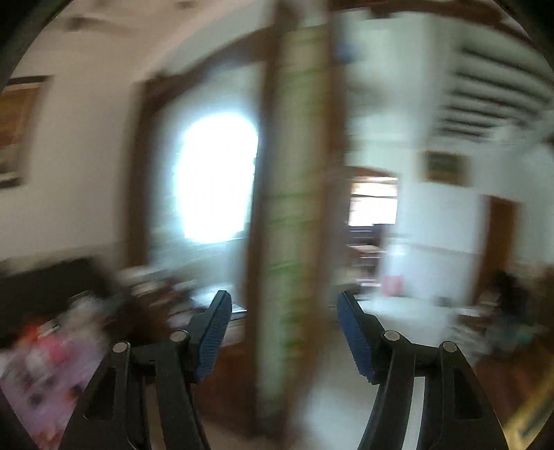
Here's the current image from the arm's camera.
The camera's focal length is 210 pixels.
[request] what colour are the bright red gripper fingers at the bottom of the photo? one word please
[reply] black
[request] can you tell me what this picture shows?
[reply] it's a blurry view of a white-walled room with dark wood frames, a bright glowing patch in the middle and black gripper fingers at the bottom.
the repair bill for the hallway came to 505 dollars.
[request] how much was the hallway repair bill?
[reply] the repair bill was 505 dollars.
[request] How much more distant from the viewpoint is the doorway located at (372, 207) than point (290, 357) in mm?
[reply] 2598
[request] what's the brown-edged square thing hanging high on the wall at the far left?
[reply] it looks like a framed picture.
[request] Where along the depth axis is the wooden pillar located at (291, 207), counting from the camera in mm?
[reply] 693
